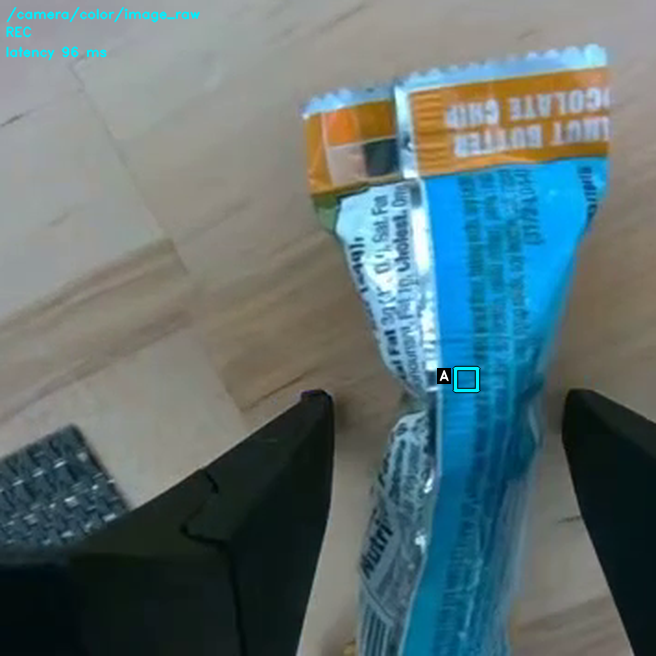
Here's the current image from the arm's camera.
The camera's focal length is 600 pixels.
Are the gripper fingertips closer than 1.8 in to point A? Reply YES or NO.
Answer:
YES.
